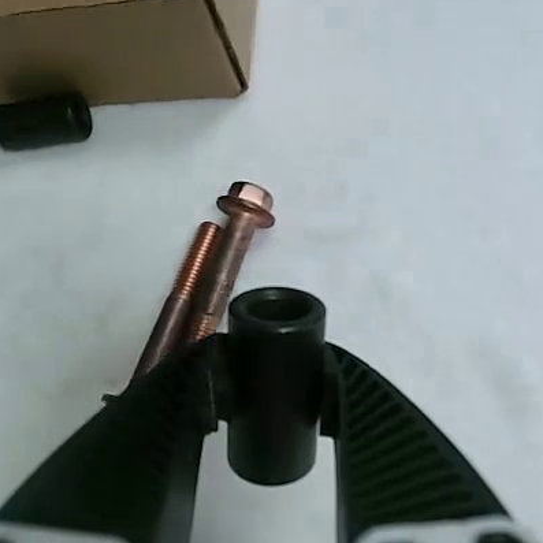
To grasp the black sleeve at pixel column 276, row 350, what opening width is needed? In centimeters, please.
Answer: Looks like 1.9 centimeters.
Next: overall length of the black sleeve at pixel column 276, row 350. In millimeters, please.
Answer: Around 43 millimeters, longest side.
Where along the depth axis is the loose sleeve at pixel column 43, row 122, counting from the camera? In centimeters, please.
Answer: That's 23.8 centimeters.
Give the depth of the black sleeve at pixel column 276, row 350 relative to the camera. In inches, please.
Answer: Estimated at 4.8 inches.
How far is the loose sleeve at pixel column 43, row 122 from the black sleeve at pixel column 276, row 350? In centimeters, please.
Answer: It's about 16.5 centimeters.
